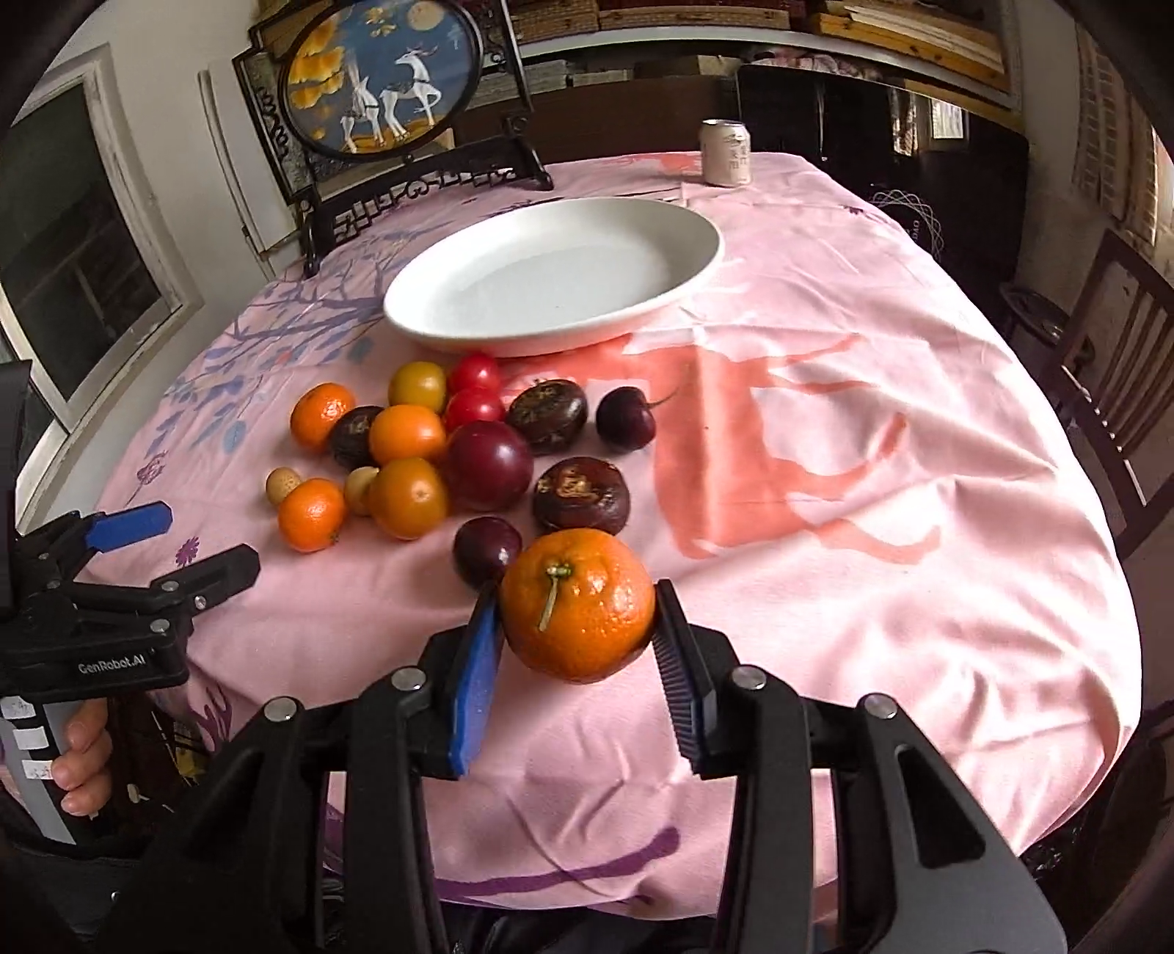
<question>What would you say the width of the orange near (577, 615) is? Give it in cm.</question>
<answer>3.8 cm</answer>
